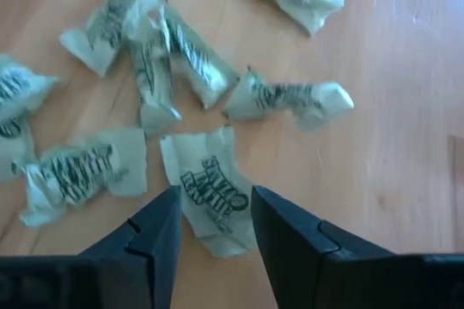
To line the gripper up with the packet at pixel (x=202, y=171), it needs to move 0.008 meters left.
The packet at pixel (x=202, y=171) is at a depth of 0.116 meters.
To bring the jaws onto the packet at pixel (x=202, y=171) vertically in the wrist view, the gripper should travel 0.008 meters up.
